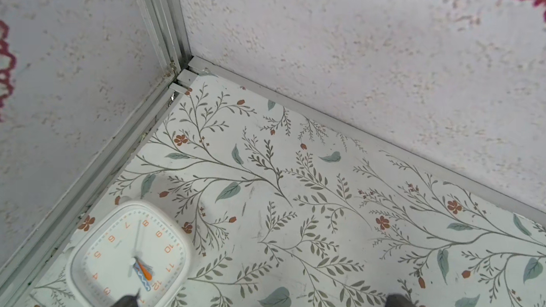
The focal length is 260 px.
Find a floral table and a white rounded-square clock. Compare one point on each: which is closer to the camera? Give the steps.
Floral table: at (318, 194), depth ~ 30.2 cm
White rounded-square clock: at (128, 254), depth ~ 23.5 cm
Compare the depths: 23.5 < 30.2
Closer: white rounded-square clock
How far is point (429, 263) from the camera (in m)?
0.274
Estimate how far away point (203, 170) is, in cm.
30.9
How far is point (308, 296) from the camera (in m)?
0.256
